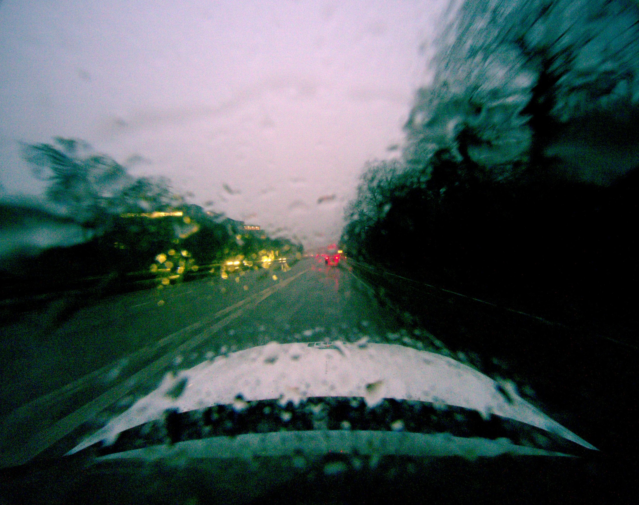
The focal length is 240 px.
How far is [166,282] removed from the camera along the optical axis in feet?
50.9

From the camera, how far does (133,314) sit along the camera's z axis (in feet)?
22.2

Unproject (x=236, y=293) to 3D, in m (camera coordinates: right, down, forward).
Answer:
(-3.59, 1.70, 9.84)

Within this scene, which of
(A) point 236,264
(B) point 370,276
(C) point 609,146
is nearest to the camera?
(C) point 609,146

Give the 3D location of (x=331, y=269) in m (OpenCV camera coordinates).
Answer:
(0.92, 2.03, 27.37)

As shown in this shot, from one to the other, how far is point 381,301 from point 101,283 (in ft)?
42.7

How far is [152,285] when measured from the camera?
14.3m

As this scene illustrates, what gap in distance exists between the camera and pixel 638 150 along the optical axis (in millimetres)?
3077

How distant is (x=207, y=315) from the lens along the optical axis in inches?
233

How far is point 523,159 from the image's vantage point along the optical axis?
3.55 metres

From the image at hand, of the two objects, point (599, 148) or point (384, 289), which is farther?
point (384, 289)

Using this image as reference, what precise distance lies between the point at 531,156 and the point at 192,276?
19769 millimetres

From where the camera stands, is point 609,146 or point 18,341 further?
point 18,341

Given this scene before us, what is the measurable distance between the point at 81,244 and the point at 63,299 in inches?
1226

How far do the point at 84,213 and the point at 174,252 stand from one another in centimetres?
1325

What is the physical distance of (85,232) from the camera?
31957mm

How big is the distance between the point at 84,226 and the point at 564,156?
149ft

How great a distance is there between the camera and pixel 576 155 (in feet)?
10.9

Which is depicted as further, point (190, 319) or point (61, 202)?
point (61, 202)

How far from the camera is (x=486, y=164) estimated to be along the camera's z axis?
3.74m

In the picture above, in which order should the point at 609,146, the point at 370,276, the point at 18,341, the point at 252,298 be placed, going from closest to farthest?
the point at 609,146 < the point at 18,341 < the point at 252,298 < the point at 370,276

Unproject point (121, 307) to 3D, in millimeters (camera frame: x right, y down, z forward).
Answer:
(-6713, 1828, 7916)

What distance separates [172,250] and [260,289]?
4062 cm
